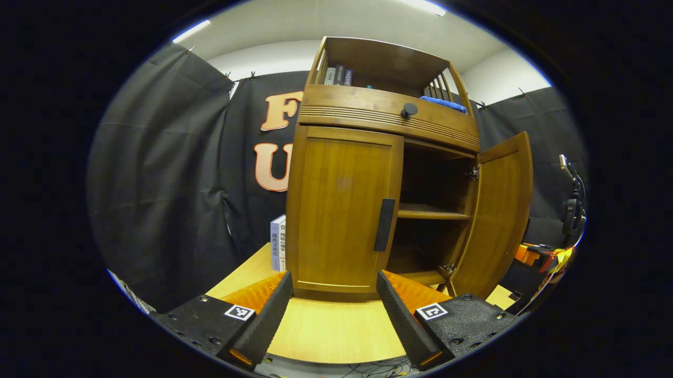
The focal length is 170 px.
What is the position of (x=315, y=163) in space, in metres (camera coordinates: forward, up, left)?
(0.399, 0.077, 0.051)

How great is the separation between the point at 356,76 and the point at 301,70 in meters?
0.552

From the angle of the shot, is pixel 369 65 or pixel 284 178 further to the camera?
pixel 284 178

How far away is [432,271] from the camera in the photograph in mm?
523

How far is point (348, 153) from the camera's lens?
15.65 inches

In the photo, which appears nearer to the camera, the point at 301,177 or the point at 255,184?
the point at 301,177

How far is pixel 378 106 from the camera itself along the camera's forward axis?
1.273ft

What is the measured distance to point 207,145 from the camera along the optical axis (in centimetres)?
78.2

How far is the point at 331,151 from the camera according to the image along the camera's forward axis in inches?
15.62

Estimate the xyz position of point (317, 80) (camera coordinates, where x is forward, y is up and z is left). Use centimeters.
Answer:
(50.6, 47.8, 7.1)

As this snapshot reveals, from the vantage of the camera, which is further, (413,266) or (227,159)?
(227,159)

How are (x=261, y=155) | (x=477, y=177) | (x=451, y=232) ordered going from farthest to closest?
(x=261, y=155) > (x=451, y=232) > (x=477, y=177)

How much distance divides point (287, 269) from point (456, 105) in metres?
0.822

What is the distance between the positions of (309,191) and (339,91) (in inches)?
12.70

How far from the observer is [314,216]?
0.409 m

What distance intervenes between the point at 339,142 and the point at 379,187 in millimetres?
161

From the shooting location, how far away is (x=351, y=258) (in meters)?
0.421

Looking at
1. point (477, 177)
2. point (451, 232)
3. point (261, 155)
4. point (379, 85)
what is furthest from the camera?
point (261, 155)

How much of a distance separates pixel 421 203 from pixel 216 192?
1.168 m

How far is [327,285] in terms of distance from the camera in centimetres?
43.4

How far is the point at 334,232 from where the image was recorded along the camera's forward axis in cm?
41.3

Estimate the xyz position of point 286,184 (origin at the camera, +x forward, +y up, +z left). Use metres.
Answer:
(1.007, 0.052, 0.308)

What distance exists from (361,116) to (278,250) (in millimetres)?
625
